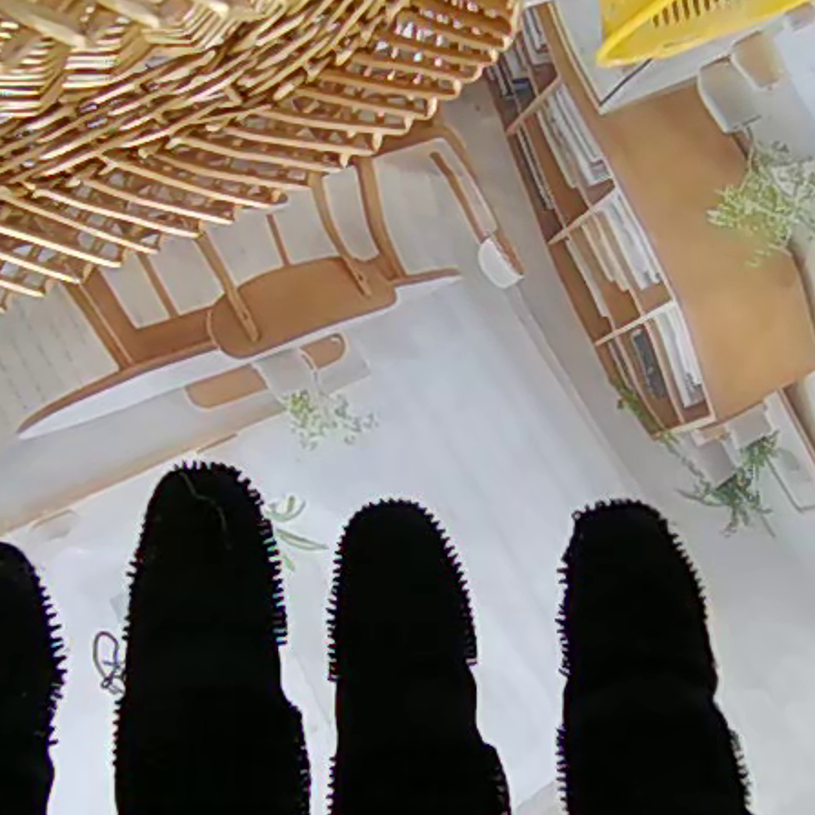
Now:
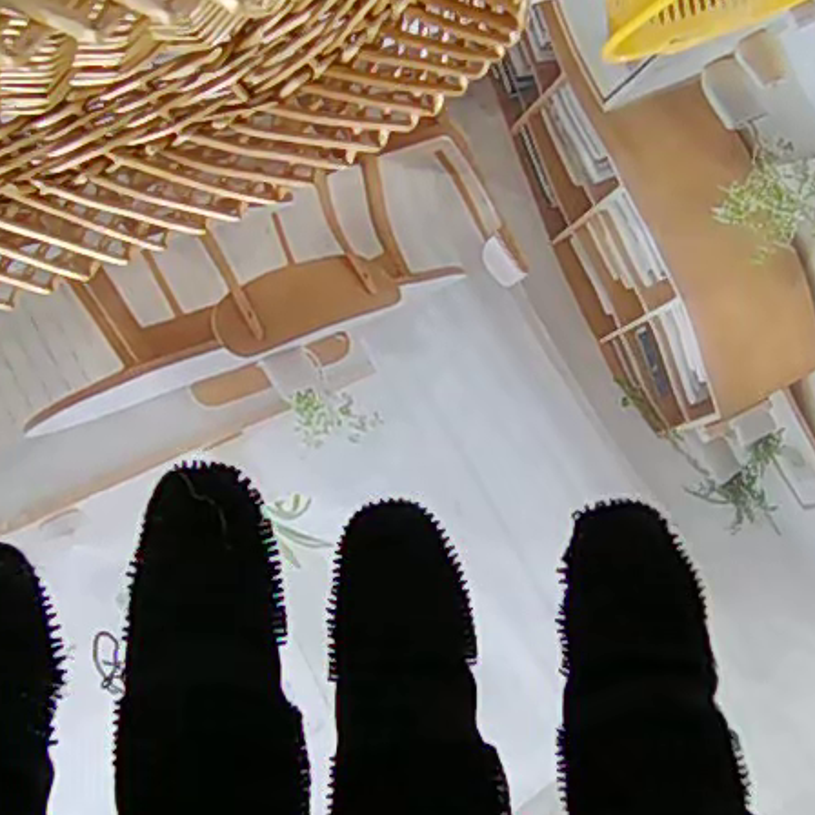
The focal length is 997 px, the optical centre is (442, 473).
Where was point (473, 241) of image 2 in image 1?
[469, 243]
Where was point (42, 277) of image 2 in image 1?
[35, 279]
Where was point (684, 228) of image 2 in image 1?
[680, 231]
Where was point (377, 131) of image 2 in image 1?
[371, 134]
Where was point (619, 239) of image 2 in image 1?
[614, 241]
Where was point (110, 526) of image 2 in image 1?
[105, 527]
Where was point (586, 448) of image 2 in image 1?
[582, 451]
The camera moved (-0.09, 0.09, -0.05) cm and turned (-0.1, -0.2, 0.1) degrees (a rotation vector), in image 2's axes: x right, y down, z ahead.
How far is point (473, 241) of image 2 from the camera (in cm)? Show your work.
In image 1: (469, 243)
Lens distortion: small
Without the rotation = (469, 243) rotated by (0.1, 0.2, -0.1) degrees = (472, 241)
Disparity in x = 472 − 473 = -1 px, too small to triangulate
Estimated depth ≈ 93.4 cm
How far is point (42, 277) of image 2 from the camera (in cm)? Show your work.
In image 1: (35, 279)
Lens distortion: small
Without the rotation = (35, 279) rotated by (0.1, 0.2, -0.1) degrees = (39, 278)
Disparity in x = 39 − 42 = -3 px, too small to triangulate
Estimated depth ≈ 39.0 cm
